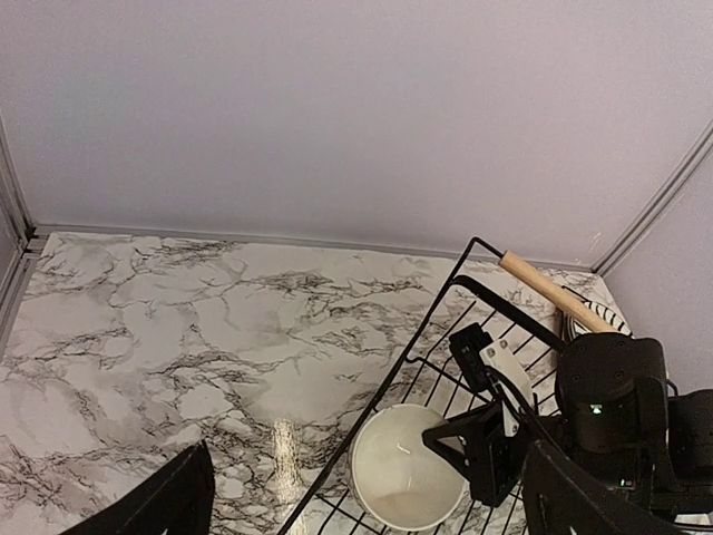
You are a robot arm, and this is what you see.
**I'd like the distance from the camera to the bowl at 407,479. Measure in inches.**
Looks like 12.4 in.

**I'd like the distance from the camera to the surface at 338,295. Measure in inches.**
Looks like 20.3 in.

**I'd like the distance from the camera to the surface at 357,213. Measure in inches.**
Looks like 22.2 in.

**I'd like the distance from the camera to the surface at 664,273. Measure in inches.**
Looks like 25.7 in.

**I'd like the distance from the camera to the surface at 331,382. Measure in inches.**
Looks like 16.9 in.

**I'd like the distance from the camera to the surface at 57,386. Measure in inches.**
Looks like 12.1 in.

